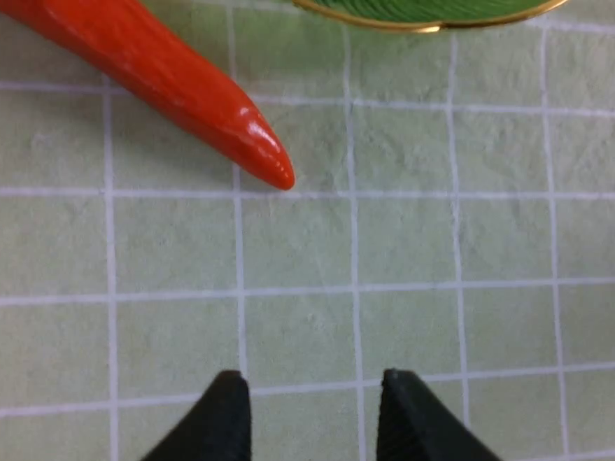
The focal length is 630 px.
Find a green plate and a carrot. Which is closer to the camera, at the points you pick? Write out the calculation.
Green plate: at (419, 22), depth ~ 24.3 cm
Carrot: at (108, 30), depth ~ 21.6 cm
Comparison: 21.6 < 24.3
Answer: carrot
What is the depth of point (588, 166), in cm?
29.8
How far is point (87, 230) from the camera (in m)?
0.24
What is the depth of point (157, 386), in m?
0.24
